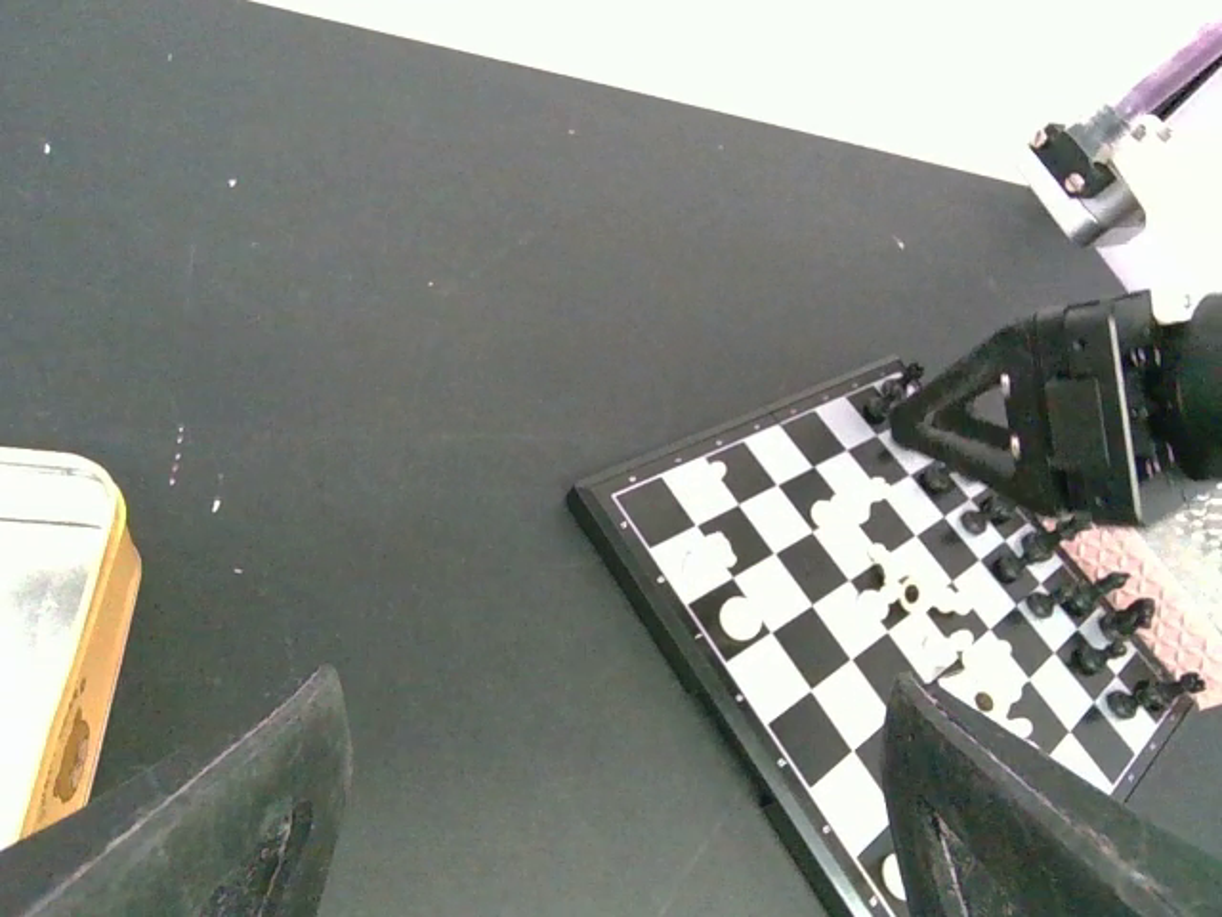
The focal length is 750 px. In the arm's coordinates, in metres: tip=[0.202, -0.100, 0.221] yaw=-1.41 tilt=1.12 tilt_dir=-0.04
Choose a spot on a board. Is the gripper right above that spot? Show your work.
Board: at (795, 692)
Where the gripper would land: (394, 900)
Offset right in the picture ≈ 0.162 m
Offset up in the picture ≈ 0.089 m
Picture right, in the arm's axes = (cos(yaw), sin(yaw)) = (cos(-1.41), sin(-1.41)) = (0.160, -0.987)
Picture up, in the arm's axes = (-sin(yaw), cos(yaw)) = (0.987, 0.160)
Move = offset right × picture right + offset up × picture up = 0.162 × (0.160, -0.987) + 0.089 × (0.987, 0.160) = (0.114, -0.146) m
Goal = tip + move = (0.202, -0.100) + (0.114, -0.146) = (0.316, -0.246) m
Length of the move = √(0.114² + (-0.146)²) = 0.185 m
Lined up (within 0.02 m)? 0.185 ≥ 0.02, so no
